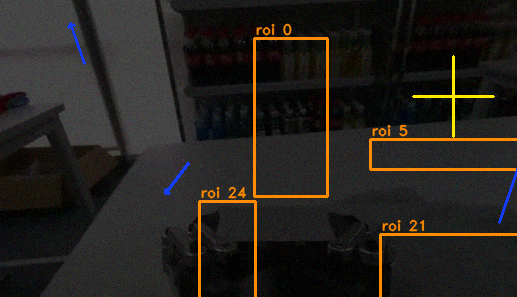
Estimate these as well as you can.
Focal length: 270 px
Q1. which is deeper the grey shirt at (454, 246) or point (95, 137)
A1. Point (95, 137).

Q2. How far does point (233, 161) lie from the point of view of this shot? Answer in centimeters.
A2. 44.9 cm.

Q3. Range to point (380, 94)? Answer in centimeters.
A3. 124.5 cm.

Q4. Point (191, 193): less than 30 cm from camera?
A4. No.

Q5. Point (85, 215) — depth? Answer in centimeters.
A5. 101.1 cm.

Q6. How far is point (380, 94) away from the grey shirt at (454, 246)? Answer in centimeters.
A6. 111.0 cm.

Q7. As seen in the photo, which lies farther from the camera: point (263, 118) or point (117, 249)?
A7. Point (263, 118).

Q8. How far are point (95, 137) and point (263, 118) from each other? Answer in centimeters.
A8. 143.8 cm.

